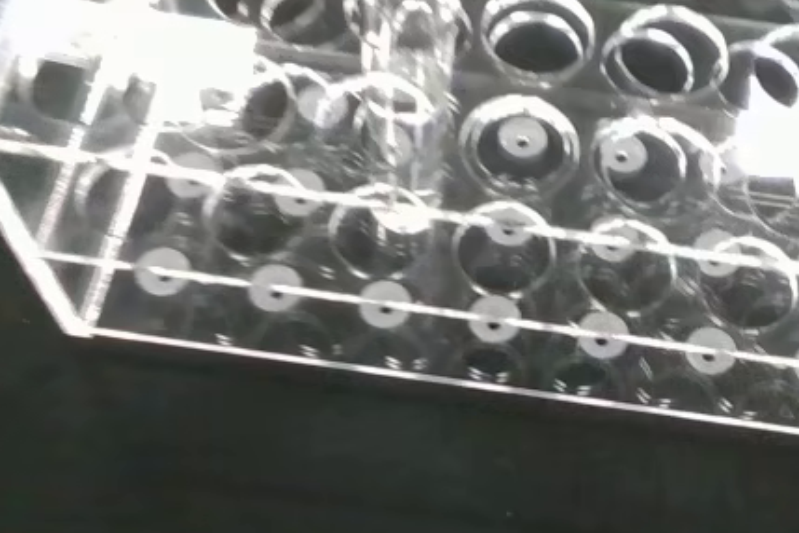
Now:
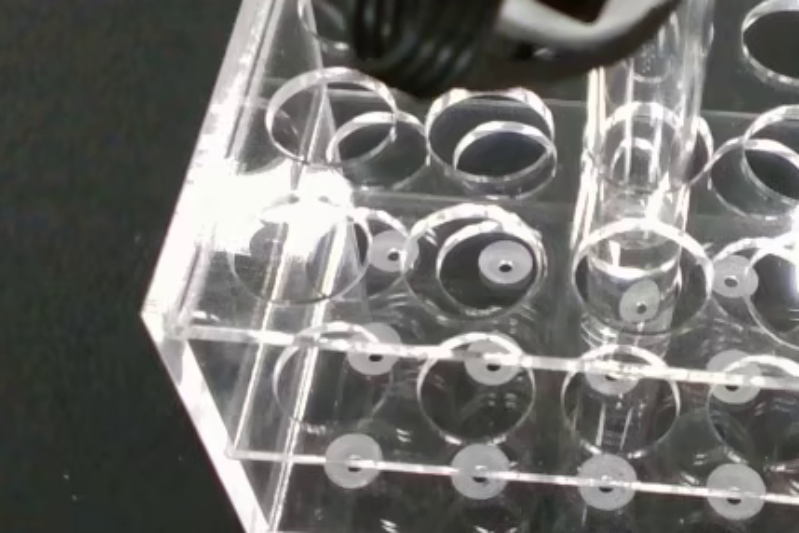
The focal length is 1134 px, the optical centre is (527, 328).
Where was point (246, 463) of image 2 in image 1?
[54, 263]
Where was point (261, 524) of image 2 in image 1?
[75, 320]
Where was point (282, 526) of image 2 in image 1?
[98, 323]
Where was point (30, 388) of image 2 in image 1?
out of view
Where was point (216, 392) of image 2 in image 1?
[17, 198]
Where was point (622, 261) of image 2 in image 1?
[383, 116]
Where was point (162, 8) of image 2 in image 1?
out of view
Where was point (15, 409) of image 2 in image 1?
out of view
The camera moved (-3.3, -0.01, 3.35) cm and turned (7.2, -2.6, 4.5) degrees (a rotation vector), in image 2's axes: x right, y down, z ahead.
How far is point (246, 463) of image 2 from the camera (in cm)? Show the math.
In image 1: (54, 263)
Lens distortion: small
With the camera's turn undone = (54, 263) rotated by (-7.2, 2.6, -4.5) degrees = (114, 440)
Disparity in x = 114 - 246 = -132 px
Pixels from centre = 114 - 527 = -413 px
Depth = (focal length × move right - pixels from centre × move ahead) / disparity = (1134 × (-3.3) - (-413) × 3.35) / (-132) = (-3742.2 - (-1383.55)) / (-132) = -2358.65 / (-132) = 17.9 cm
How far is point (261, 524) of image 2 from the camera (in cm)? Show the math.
In image 1: (75, 320)
Lens distortion: small
With the camera's turn undone = (75, 320) rotated by (-7.2, 2.6, -4.5) degrees = (136, 495)
Disparity in x = 136 - 261 = -125 px
Pixels from centre = 136 - 527 = -391 px
Depth = (focal length × move right - pixels from centre × move ahead) / disparity = (1134 × (-3.3) - (-391) × 3.35) / (-125) = (-3742.2 - (-1309.85)) / (-125) = -2432.35 / (-125) = 19.5 cm
